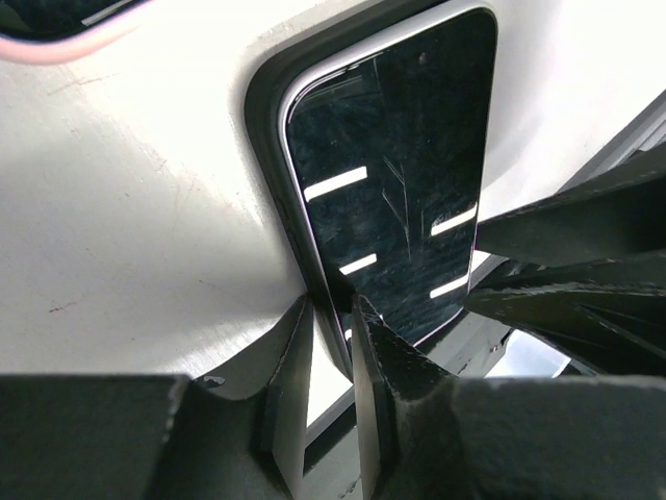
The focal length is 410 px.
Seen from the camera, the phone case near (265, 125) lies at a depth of 0.094 m.
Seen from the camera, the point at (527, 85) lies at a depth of 0.180 m.
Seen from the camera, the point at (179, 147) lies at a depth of 0.090 m.
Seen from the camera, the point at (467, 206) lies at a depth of 0.154 m.
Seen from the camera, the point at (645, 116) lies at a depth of 0.343 m.
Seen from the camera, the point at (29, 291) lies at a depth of 0.083 m.
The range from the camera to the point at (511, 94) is 0.174 m.
